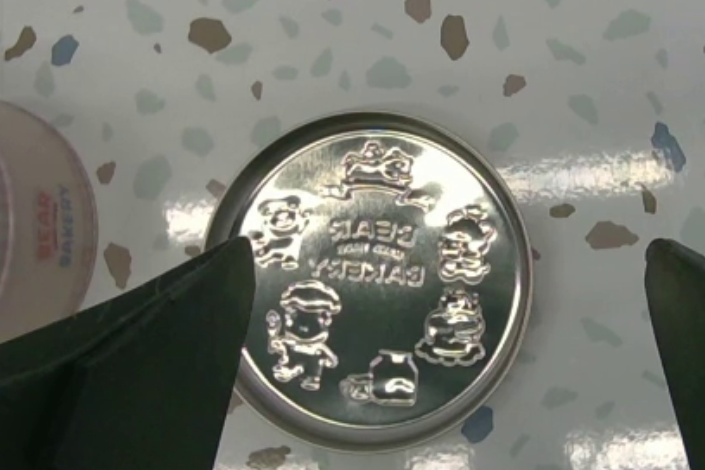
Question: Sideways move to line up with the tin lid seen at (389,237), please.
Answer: Best guess: 2.6 centimeters to the left.

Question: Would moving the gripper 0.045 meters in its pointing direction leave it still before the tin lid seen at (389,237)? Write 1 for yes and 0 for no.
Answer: 1

